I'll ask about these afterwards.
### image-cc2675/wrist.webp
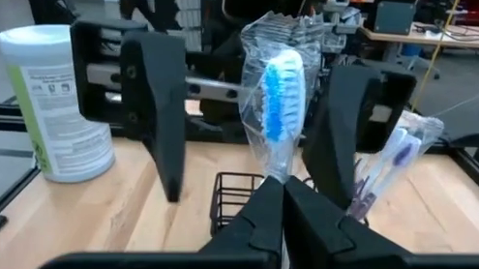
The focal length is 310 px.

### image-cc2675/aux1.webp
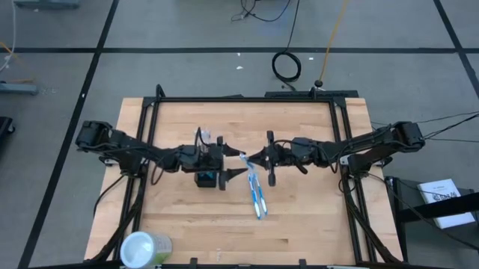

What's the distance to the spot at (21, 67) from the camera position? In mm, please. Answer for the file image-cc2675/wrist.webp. 385 mm
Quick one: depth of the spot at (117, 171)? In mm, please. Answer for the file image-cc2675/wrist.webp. 505 mm
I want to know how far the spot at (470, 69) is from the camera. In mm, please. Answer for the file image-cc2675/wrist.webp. 3861 mm
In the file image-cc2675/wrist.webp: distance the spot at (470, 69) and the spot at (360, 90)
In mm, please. 4787 mm
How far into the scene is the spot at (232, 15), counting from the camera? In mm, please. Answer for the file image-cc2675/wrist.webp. 170 mm
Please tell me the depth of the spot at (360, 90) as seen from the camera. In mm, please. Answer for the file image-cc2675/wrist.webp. 149 mm
